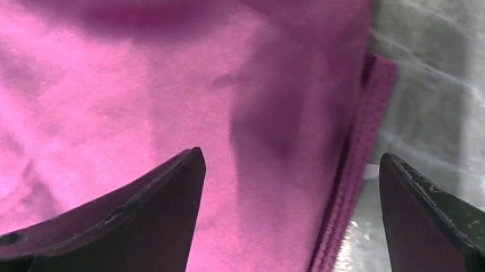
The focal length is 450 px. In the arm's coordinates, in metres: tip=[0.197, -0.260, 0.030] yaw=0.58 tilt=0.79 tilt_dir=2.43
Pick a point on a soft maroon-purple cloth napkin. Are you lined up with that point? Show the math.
Soft maroon-purple cloth napkin: at (93, 66)
Going straight down, the gripper lands at: (304, 152)
Error right in the picture: about -0.090 m
Error up in the picture: about 0.030 m
Picture right, in the arm's axes = (cos(yaw), sin(yaw)) = (cos(0.58), sin(0.58)) = (0.836, 0.548)
Picture up, in the arm's axes = (-sin(yaw), cos(yaw)) = (-0.548, 0.836)
Move = error right * picture right + error up * picture up = -0.090 * (0.836, 0.548) + 0.030 * (-0.548, 0.836) = (-0.092, -0.024) m
Goal = tip + move = (0.197, -0.260) + (-0.092, -0.024) = (0.105, -0.284) m
Distance to move = sqrt((-0.092)^2 + (-0.024)^2) = 0.095 m
Lined up (within 0.02 m)? 0.095 >= 0.02, so no
